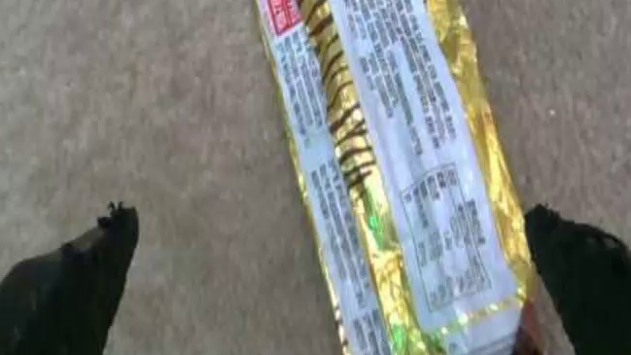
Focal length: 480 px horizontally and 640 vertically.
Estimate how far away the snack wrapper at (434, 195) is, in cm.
16.5
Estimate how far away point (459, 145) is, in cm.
16.7
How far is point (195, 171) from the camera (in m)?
0.190
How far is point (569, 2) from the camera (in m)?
0.176
